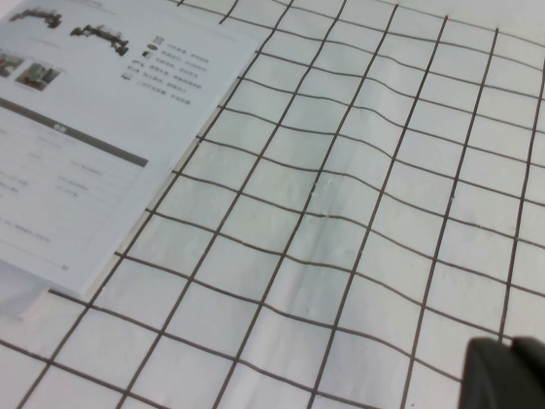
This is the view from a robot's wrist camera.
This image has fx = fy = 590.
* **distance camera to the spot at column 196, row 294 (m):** 0.359
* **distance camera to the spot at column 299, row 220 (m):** 0.401
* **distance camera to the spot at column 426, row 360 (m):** 0.341
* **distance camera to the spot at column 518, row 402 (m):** 0.090
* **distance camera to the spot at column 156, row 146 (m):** 0.430
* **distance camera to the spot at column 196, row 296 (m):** 0.358
